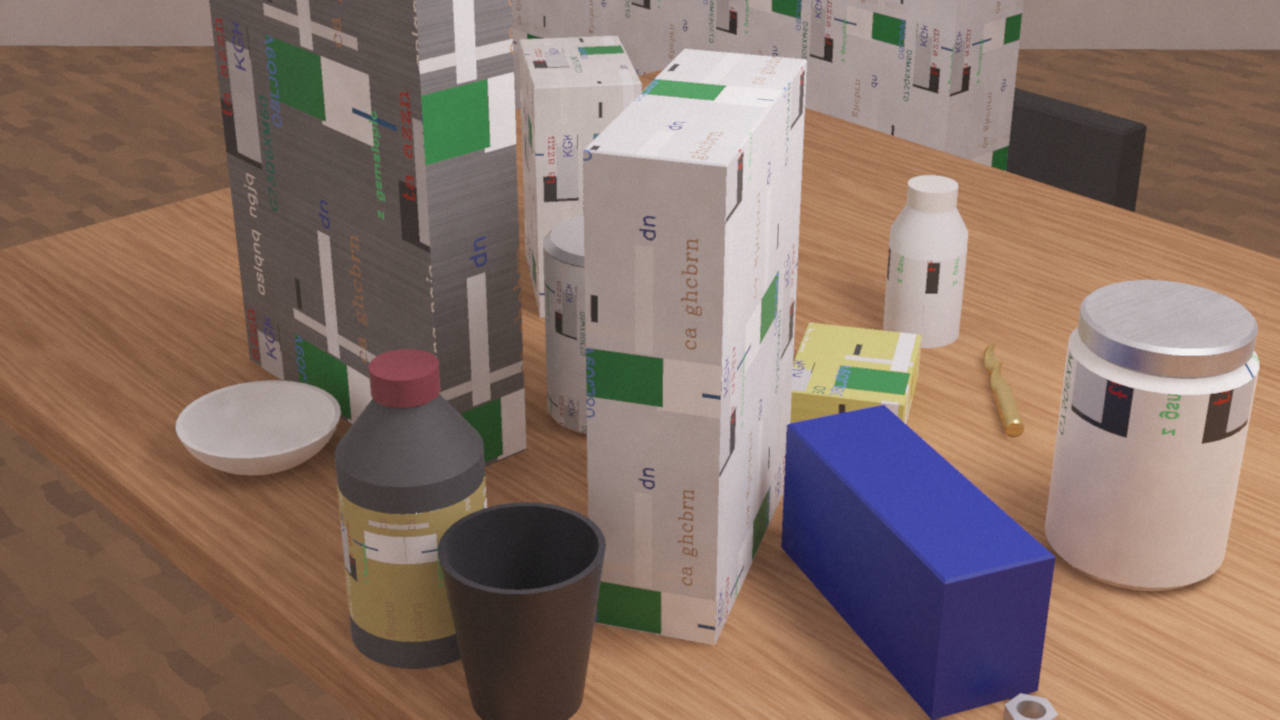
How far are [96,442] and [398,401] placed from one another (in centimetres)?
30.3

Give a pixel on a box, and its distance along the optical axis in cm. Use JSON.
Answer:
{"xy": [691, 333], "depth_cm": 71.5}

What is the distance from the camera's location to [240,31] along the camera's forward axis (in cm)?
92.5

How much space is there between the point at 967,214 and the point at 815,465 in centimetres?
50.8

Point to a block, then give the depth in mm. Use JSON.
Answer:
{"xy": [916, 560], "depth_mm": 721}

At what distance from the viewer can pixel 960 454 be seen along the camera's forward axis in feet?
3.083

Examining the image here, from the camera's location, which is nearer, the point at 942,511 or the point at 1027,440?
the point at 942,511

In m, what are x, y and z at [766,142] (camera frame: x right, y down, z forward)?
(0.055, -0.095, 0.743)

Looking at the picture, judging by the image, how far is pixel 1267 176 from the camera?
3.189m

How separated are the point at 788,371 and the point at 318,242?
26.8 cm

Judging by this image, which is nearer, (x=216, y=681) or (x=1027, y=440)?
(x=1027, y=440)

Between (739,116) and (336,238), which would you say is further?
(336,238)

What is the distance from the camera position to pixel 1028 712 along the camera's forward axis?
73.4 centimetres

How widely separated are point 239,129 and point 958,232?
0.427 meters

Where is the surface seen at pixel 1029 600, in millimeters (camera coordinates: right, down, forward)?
(165, 102, 724)

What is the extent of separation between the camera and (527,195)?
3.716 ft

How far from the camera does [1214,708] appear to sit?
0.742 metres

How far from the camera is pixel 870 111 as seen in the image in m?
1.915

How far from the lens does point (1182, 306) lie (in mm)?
804
